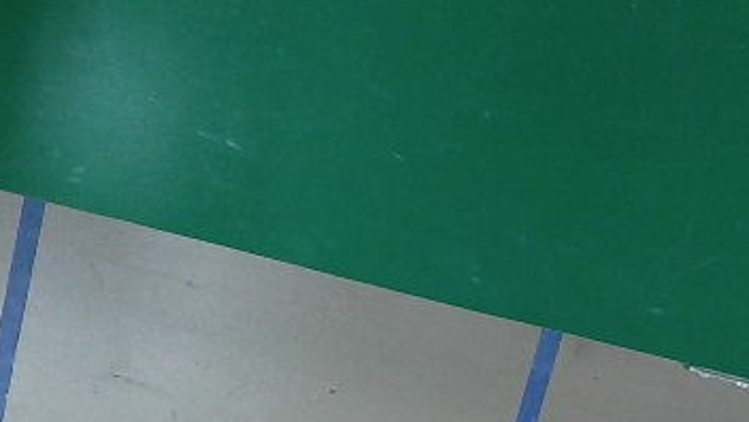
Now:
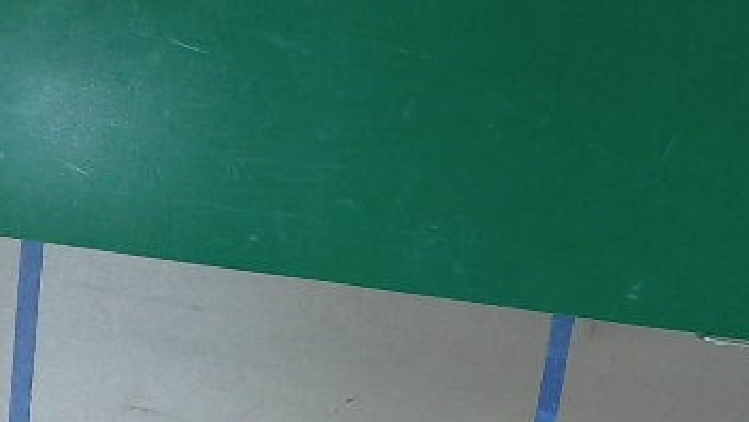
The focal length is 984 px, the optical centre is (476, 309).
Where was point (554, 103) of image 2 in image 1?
[568, 122]
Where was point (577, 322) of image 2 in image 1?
[565, 340]
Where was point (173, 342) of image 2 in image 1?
[163, 315]
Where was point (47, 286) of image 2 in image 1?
[45, 246]
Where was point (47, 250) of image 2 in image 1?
[49, 210]
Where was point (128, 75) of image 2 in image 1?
[153, 48]
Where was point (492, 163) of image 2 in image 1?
[501, 174]
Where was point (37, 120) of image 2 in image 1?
[56, 81]
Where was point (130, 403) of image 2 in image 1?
[114, 372]
